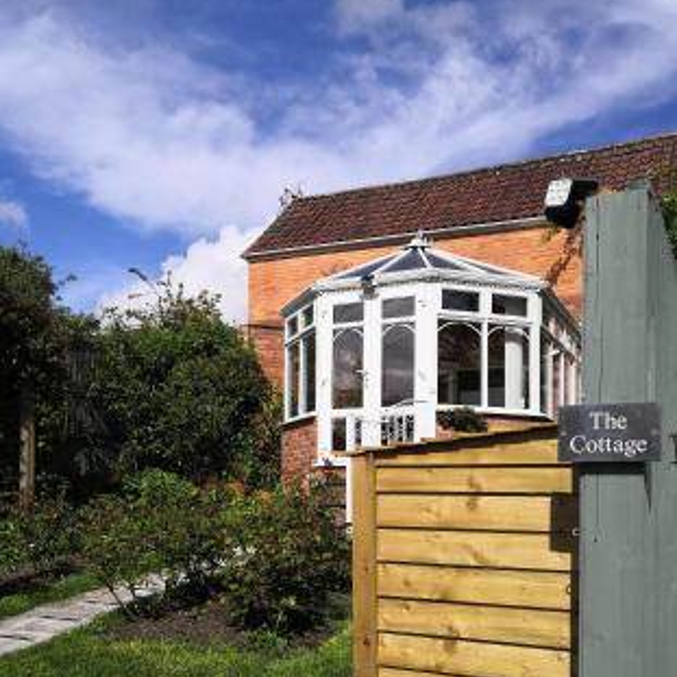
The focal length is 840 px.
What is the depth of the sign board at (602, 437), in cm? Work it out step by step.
Edges: (557, 435), (660, 432)
Real size: about 33.4 cm
Size in pixels = sqrt((660 - 557)^2 + (435 - 432)^2) = 103 px
Depth = focal length * real size / size in pixels = 840 * 33.4 / 103 = 272.4 cm
